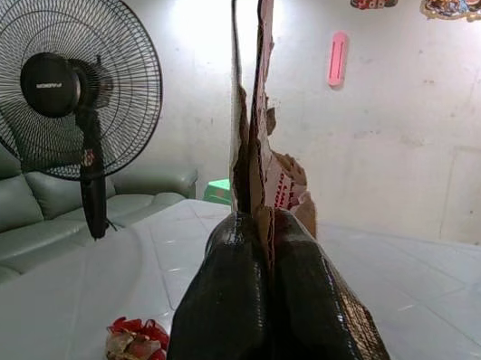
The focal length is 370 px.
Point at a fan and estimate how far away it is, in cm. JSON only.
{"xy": [65, 71], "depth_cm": 72.7}
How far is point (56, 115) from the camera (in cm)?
77.4
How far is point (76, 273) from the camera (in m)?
0.54
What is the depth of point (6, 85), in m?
0.77
